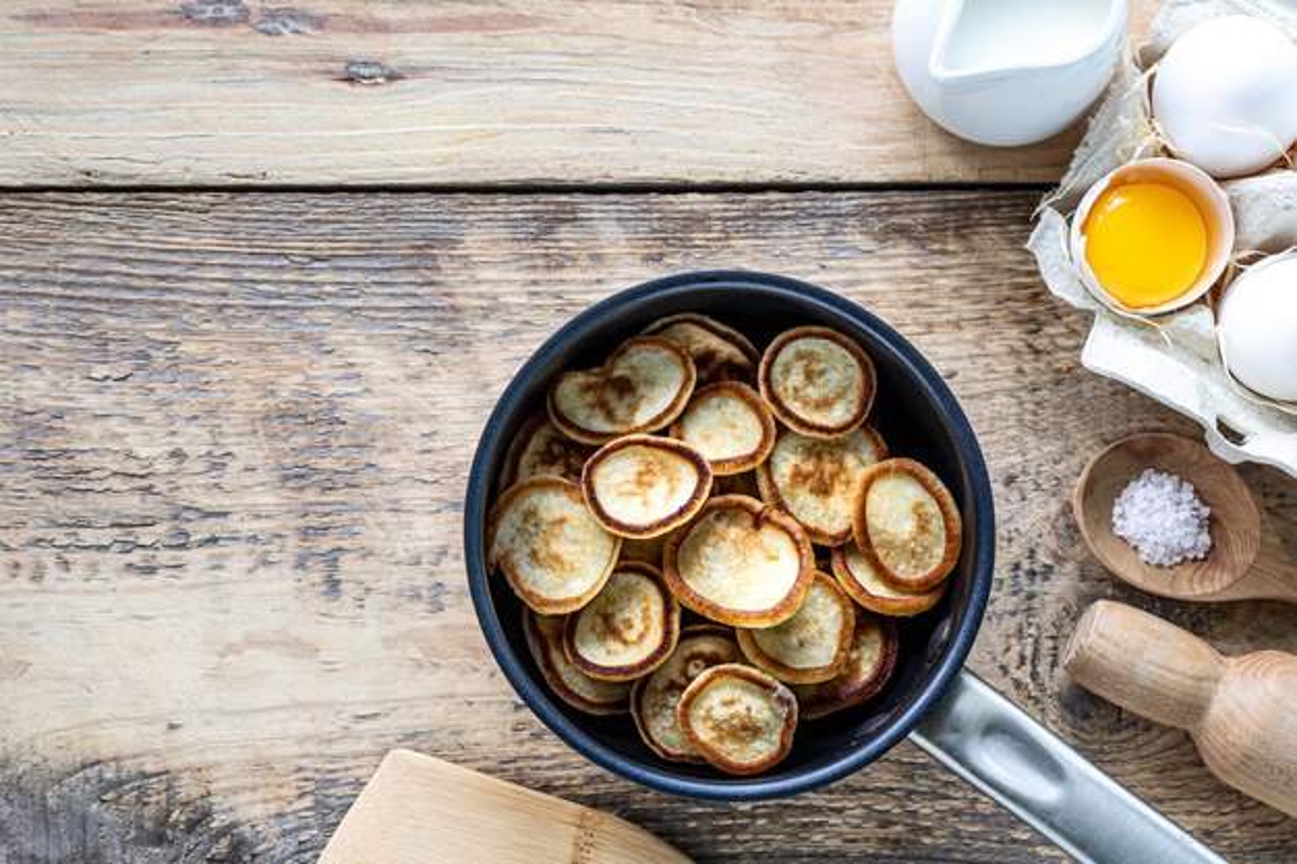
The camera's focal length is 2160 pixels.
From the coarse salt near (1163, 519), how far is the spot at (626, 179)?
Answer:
0.196m
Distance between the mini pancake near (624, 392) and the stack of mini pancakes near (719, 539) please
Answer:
0.051m
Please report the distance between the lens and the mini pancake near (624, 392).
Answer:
0.631m
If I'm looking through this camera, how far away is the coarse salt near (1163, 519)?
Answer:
0.660m
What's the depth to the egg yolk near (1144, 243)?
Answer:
0.645m
